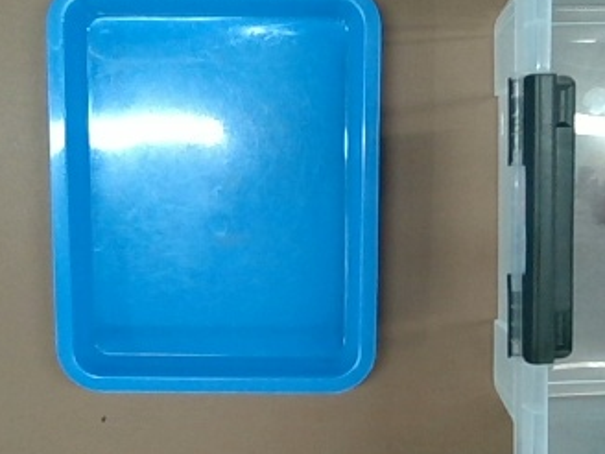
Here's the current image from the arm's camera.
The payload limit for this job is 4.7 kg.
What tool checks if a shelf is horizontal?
A spirit level
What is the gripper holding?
Nothing visible
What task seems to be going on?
No clear task is visible, but it may be getting ready to move items between the containers.
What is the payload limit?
The payload limit is 4.7 kg.
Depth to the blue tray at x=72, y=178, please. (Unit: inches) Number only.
23.2
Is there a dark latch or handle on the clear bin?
Yes, the clear bin has a dark latch or handle on its side.
